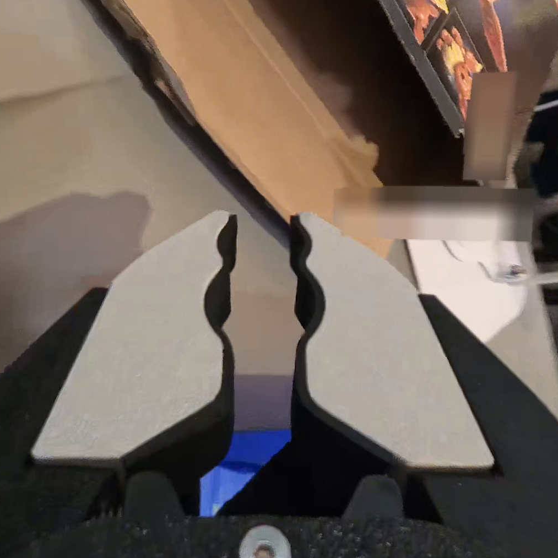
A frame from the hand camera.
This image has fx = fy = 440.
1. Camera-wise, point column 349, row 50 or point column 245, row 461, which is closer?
Point column 245, row 461
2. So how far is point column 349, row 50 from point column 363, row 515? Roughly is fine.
33 centimetres
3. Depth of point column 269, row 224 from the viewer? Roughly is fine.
27 centimetres
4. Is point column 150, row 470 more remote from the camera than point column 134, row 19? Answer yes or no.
No
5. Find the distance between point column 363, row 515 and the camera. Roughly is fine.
6 centimetres
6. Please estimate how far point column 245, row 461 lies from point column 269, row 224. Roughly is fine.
14 centimetres
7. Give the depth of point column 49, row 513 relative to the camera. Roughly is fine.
6 centimetres
